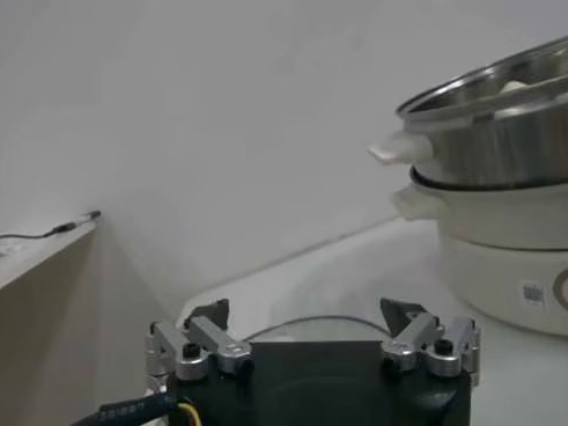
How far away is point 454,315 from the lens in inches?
16.13

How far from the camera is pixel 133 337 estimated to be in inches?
30.37

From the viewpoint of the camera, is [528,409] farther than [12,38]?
No

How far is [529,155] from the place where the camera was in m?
0.272

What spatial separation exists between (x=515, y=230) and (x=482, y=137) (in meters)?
0.083

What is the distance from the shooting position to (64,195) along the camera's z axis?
2.270ft

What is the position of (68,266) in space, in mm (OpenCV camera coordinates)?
(-413, 103, 725)

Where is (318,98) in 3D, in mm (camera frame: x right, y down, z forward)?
(60, -198, 661)

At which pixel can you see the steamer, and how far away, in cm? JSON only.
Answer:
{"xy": [525, 117], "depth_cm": 26.2}

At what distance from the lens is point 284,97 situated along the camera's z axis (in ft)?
2.162

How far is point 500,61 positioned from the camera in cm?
47.7

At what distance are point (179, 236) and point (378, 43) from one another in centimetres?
49.3

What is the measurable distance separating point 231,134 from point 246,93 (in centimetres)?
7.6

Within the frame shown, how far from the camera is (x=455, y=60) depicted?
2.133ft

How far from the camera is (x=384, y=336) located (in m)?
0.420

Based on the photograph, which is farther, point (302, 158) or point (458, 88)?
point (302, 158)

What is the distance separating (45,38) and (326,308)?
62.1 centimetres

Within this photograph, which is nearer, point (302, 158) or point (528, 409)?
point (528, 409)
